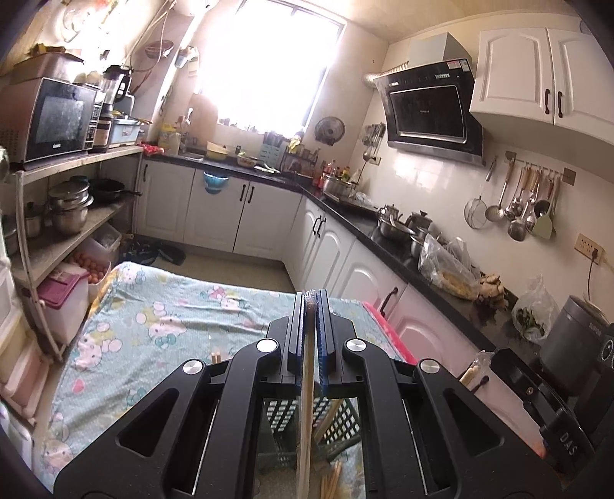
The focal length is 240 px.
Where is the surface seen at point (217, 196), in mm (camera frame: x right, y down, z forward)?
(-636, -349, 1587)

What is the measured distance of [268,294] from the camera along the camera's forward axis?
0.65 m

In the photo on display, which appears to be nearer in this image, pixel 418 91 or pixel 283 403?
pixel 283 403

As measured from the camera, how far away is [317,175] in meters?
2.15

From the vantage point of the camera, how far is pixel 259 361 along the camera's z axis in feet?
0.23

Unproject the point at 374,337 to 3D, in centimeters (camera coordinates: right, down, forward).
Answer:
(19.0, 26.1, 61.3)

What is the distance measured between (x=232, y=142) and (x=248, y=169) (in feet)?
1.48

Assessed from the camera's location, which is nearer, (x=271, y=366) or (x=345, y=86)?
(x=271, y=366)

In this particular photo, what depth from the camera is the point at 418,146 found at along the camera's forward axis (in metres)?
1.38

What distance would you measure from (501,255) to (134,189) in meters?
2.24

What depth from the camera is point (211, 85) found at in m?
1.73

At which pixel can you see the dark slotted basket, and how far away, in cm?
(342, 418), 26.3 cm

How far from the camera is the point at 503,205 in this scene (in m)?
0.85

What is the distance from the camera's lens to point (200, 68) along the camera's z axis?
5.083ft

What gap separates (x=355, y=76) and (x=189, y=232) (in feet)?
7.24

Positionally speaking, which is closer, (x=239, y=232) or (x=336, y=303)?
(x=336, y=303)

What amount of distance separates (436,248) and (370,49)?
248.4 centimetres

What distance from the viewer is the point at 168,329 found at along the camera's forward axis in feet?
1.32
